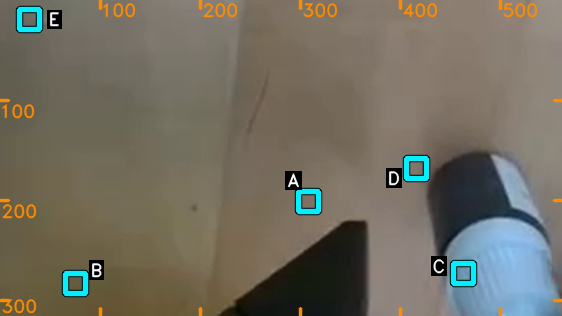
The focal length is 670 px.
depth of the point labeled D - 12 centimetres
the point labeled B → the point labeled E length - 5 centimetres
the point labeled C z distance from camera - 10 centimetres
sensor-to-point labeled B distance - 14 centimetres
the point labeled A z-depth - 13 centimetres
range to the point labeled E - 12 centimetres
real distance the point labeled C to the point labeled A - 4 centimetres
